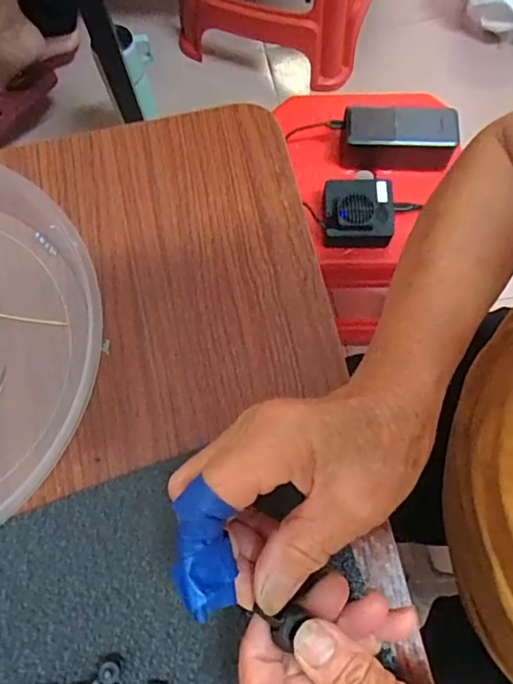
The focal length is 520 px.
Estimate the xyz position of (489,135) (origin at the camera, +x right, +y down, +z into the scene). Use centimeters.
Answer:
(14.0, -12.4, 31.1)

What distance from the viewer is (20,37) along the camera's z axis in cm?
83.0

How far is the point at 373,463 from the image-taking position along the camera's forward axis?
0.200 metres

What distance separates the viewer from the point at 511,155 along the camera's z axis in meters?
0.298

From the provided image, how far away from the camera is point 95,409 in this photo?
0.296 metres

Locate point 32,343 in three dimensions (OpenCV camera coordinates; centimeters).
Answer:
(-13.3, 0.1, 30.6)

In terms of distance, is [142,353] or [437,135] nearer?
[142,353]

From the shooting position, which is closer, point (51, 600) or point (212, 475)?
point (212, 475)

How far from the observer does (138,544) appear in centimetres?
26.6

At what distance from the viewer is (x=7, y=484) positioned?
11.16 inches

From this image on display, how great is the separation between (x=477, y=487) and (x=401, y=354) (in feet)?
0.444

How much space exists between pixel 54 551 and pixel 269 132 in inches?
11.08

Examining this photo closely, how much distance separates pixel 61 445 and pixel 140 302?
94 millimetres

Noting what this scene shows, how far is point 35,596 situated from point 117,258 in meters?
0.191

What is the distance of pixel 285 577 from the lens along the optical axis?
209mm

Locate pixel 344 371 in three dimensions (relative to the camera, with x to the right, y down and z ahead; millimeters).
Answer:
(50, 17, 296)

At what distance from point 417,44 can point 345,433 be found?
3.403ft

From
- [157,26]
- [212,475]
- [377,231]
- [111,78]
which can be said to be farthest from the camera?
[157,26]

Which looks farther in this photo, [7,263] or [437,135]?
[437,135]

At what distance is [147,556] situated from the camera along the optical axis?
26.4cm

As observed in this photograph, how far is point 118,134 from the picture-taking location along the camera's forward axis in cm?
34.3

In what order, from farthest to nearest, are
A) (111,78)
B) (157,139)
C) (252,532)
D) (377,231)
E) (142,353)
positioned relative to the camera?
(111,78), (377,231), (157,139), (142,353), (252,532)

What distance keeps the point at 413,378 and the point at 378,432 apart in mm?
37
